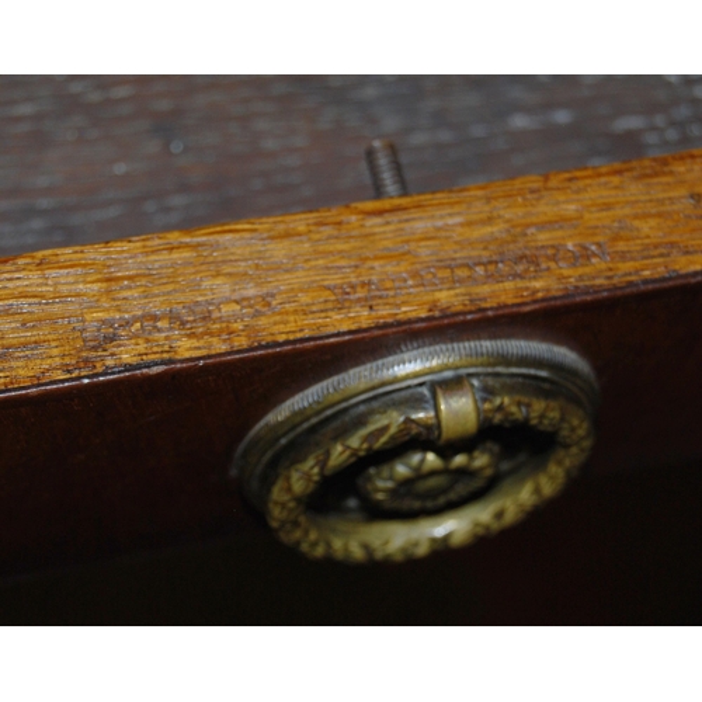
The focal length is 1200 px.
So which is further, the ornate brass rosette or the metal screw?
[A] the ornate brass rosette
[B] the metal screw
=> [B] the metal screw
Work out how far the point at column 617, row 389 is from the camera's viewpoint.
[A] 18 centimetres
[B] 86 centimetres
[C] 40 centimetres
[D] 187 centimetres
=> [A] 18 centimetres
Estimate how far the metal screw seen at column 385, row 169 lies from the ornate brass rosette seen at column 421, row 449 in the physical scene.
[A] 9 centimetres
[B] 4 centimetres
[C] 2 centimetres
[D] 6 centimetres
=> [D] 6 centimetres
